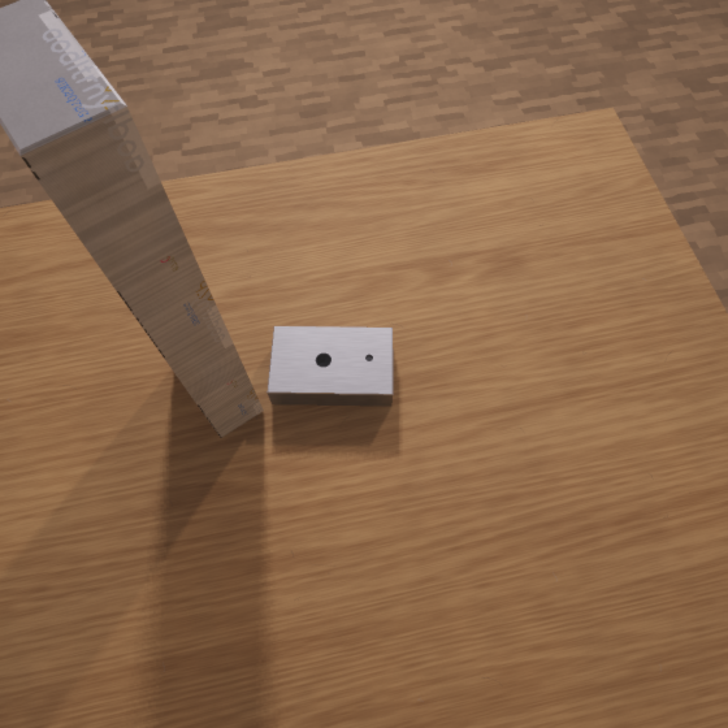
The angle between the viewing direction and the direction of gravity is 26°.
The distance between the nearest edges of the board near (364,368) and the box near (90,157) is 6 millimeters.
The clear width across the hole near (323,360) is 9 millimeters.
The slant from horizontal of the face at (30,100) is 0°.
